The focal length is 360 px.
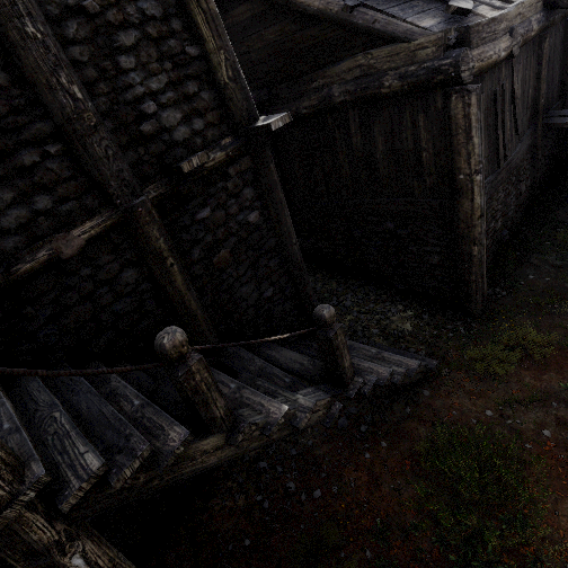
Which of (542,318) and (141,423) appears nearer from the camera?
(141,423)

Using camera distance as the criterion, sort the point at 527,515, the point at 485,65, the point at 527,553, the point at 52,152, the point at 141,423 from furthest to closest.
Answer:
the point at 485,65 > the point at 527,515 > the point at 527,553 > the point at 52,152 > the point at 141,423

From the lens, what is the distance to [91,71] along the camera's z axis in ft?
13.5

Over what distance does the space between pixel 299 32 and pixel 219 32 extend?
3.49 meters

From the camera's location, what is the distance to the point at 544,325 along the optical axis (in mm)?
7829

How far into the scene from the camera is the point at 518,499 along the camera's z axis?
5.33 metres

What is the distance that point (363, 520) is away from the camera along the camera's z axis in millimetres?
5489

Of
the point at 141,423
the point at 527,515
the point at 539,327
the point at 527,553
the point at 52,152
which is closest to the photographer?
the point at 141,423

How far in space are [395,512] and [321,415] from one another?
90.6 inches

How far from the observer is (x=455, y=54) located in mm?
6405

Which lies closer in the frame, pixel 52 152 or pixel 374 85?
pixel 52 152

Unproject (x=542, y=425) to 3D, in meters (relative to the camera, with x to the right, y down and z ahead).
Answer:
(4.19, 2.32, 6.16)

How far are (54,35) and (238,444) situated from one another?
474cm

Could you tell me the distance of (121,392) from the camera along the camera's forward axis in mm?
3706

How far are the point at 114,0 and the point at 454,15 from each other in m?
6.31

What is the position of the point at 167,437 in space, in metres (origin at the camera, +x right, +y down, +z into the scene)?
(-1.02, 1.34, 3.01)

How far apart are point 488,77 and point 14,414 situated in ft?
30.4

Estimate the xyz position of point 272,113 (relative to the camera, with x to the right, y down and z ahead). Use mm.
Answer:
(-344, -4291, 9264)

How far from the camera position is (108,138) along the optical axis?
13.8 ft

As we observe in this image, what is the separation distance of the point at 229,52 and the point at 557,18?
9409 mm

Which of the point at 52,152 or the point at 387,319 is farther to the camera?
the point at 387,319

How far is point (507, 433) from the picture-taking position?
6.16 m

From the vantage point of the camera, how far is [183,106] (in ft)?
16.5
